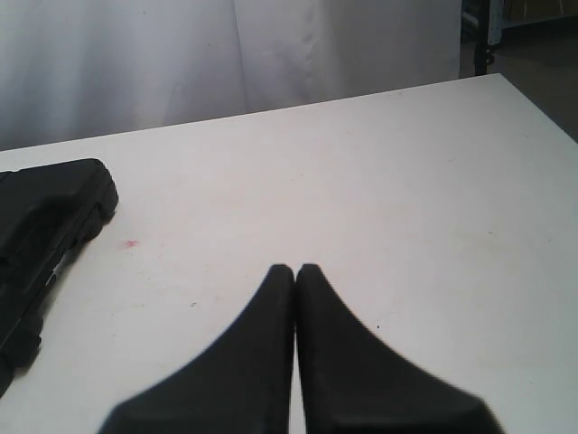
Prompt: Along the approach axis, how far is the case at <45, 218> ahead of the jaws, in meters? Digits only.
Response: 0.316

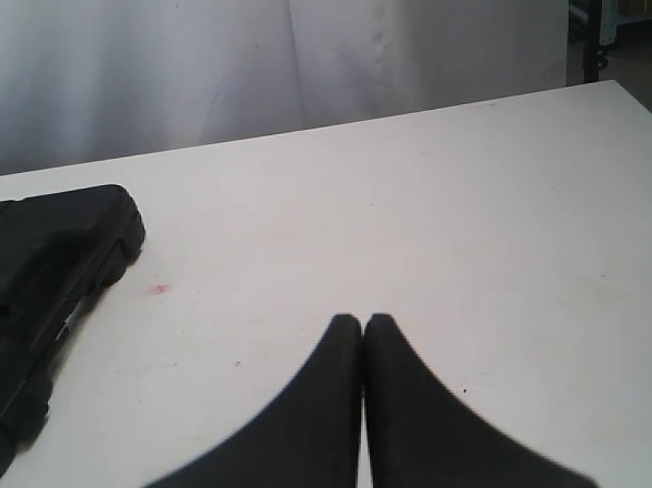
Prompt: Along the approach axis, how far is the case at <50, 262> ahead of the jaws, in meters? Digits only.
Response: 0.310

